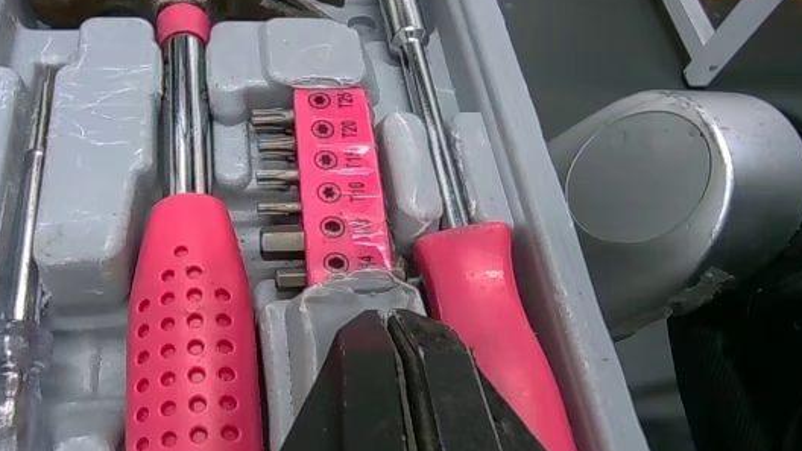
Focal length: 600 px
The pink bit strip width?
(A) 1.2 inches (B) 0.6 inches
(B)
camera to the pink bit strip distance pls
(A) 1.5 inches (B) 7.3 inches (C) 4.4 inches (D) 2.6 inches
(C)
depth from camera for the dimpled hammer
(A) 6.2 inches (B) 4.1 inches
(B)
